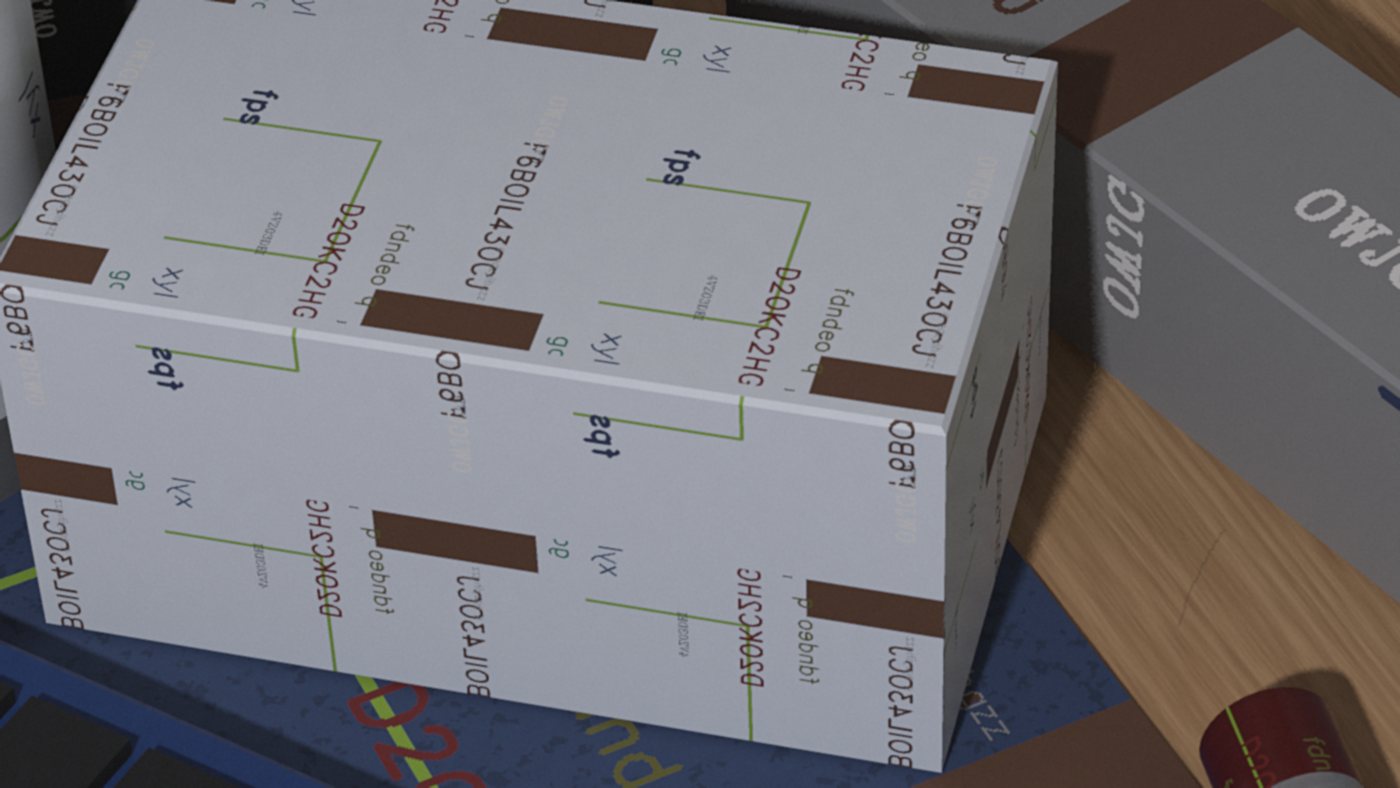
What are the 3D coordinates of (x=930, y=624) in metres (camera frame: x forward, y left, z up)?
(0.579, -0.030, -0.030)

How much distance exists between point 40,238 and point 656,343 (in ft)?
0.276

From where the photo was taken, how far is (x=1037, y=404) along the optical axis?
25.26 inches

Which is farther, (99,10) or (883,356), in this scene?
(99,10)

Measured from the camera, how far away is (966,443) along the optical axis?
0.574m

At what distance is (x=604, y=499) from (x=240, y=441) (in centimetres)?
5.0

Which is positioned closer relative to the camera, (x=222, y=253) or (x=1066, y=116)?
(x=222, y=253)

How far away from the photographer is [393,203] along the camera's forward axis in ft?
1.930

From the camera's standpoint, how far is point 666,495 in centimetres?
57.5

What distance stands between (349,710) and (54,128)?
0.112 m

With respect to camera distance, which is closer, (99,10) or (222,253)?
(222,253)

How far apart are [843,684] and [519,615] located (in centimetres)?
4.4

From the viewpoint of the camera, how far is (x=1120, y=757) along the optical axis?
601 mm

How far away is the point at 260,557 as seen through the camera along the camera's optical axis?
603 millimetres

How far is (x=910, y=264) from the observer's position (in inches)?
22.71

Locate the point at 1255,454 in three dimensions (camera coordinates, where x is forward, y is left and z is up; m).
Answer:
(0.633, -0.079, -0.009)

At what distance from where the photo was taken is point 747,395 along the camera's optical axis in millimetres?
560

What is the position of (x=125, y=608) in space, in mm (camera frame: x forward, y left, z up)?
(617, 79, -30)

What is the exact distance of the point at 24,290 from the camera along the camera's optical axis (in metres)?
0.579

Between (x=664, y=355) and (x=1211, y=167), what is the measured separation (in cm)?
10.3

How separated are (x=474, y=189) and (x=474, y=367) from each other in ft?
0.108
